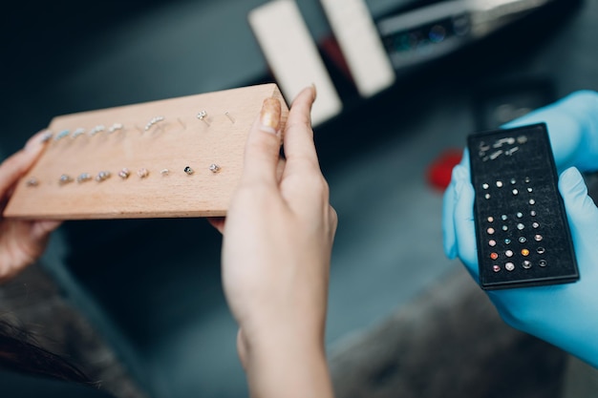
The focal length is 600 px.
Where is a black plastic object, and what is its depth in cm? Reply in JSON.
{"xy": [519, 209], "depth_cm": 45.6}
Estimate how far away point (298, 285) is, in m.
0.37
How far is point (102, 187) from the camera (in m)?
0.45
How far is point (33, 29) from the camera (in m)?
0.67
